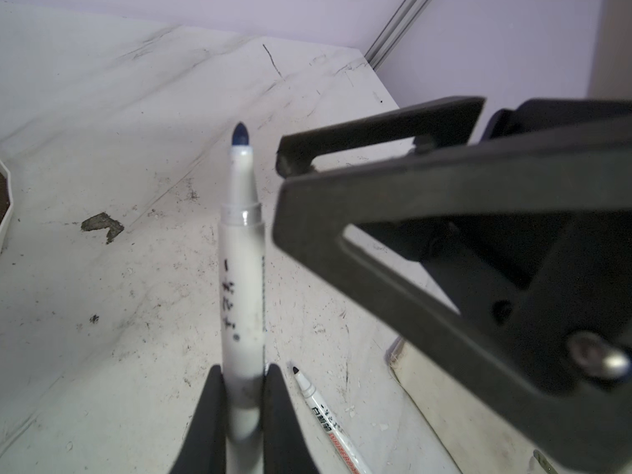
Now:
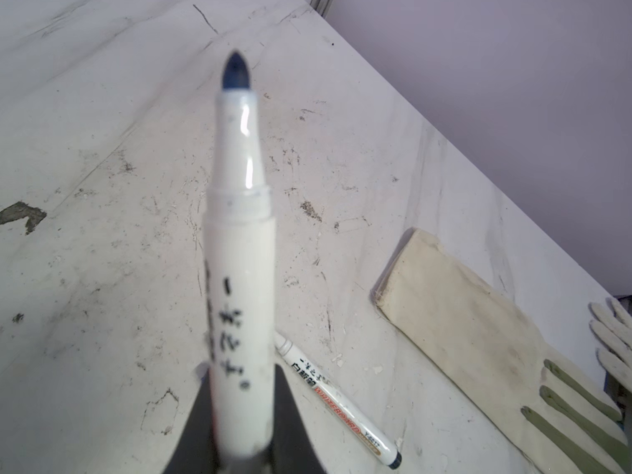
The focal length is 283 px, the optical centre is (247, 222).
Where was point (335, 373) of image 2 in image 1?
[347, 422]
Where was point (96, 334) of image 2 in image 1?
[154, 345]
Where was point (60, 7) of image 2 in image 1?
[151, 31]
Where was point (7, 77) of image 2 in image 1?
[102, 93]
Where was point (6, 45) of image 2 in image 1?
[104, 62]
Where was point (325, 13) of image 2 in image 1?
[378, 67]
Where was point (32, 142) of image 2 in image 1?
[118, 158]
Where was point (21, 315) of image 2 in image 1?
[96, 317]
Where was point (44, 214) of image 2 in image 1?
[122, 227]
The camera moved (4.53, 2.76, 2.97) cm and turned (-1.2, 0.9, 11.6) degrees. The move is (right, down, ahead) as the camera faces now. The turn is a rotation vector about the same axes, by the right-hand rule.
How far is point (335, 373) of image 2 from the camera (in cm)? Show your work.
In image 1: (347, 422)
Lens distortion: small, but non-square pixels can throw off triangulation
Depth ≈ 22.7 cm
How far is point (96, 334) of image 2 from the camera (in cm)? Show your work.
In image 1: (154, 345)
Lens distortion: small, but non-square pixels can throw off triangulation
Depth ≈ 19.0 cm
